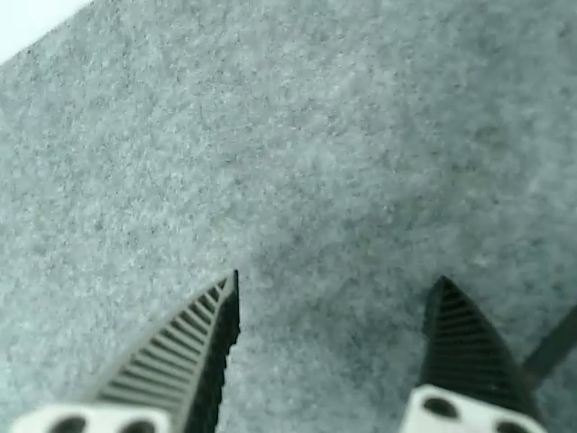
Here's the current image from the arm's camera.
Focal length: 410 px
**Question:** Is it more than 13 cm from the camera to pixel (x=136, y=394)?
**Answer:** No

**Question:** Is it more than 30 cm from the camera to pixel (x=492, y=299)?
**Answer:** No

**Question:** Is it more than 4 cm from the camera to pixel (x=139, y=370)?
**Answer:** Yes

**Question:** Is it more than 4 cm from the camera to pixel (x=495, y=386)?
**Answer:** Yes

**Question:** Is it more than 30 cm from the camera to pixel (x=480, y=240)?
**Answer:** No

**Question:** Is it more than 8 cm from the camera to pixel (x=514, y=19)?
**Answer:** Yes

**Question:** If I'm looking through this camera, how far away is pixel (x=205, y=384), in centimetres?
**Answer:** 9

